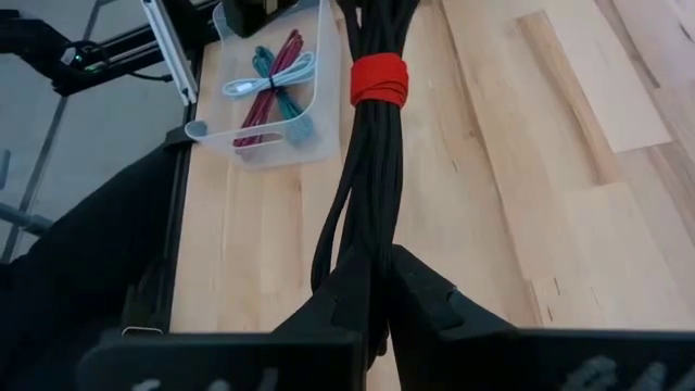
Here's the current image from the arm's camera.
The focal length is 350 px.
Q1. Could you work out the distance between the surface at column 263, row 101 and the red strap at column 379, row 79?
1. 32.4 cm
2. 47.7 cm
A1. 1. 32.4 cm

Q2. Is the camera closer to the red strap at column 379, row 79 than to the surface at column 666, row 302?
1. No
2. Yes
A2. 2. Yes

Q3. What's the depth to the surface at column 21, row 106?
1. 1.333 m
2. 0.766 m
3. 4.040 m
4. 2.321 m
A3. 4. 2.321 m

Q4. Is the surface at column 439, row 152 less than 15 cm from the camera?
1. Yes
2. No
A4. 2. No

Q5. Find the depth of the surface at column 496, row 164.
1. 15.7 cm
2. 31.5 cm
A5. 2. 31.5 cm

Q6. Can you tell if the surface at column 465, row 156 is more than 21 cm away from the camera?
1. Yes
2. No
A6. 1. Yes

